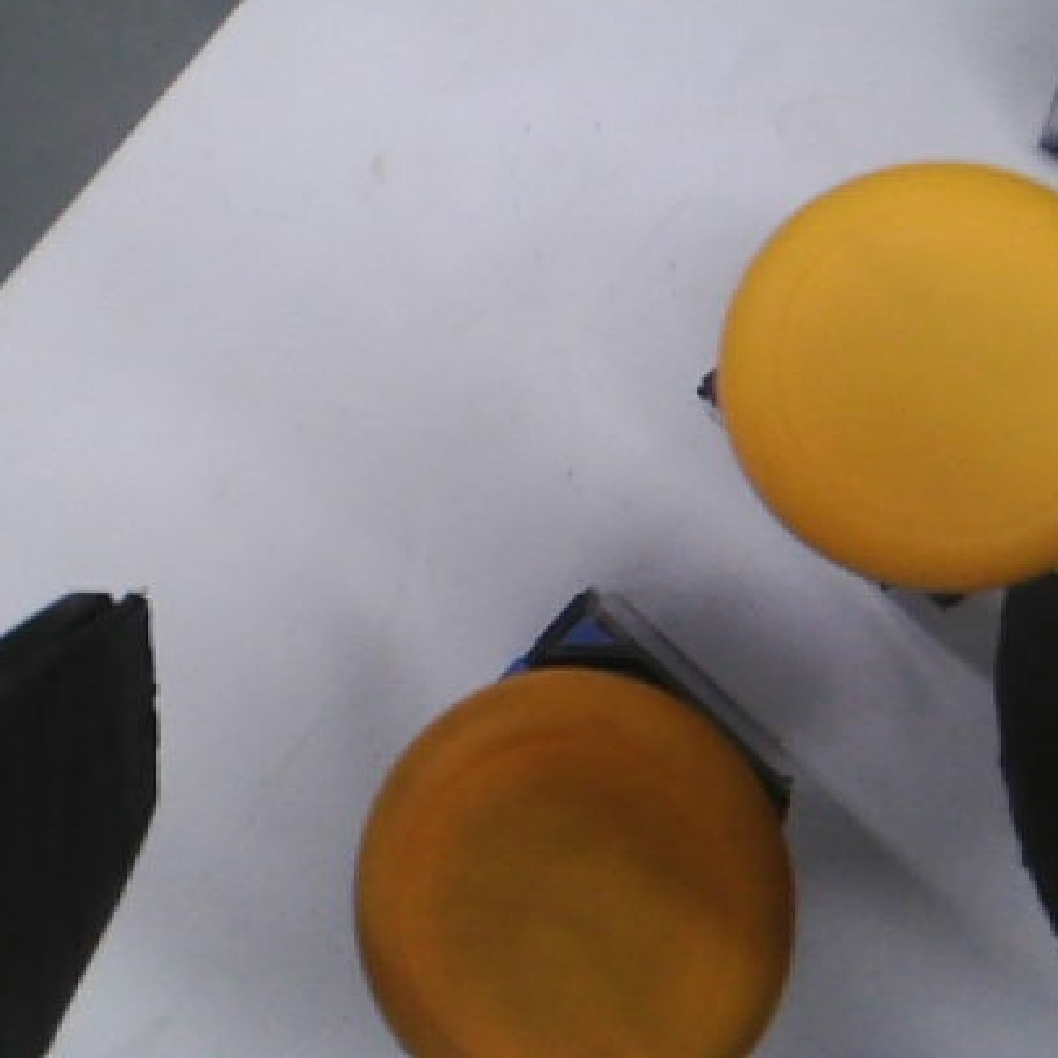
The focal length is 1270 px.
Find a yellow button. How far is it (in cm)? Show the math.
Location: (944, 375)
Endpoints: (943, 165), (943, 588)
Size in pixels = 588 - 165 = 423 px
Physical size ≈ 3.7 cm
Depth = focal length · physical size / size in pixels = 1270 · 3.7 / 423 = 11.1 cm
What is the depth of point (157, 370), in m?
0.199
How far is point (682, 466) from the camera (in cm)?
18.8
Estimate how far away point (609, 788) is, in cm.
11.0
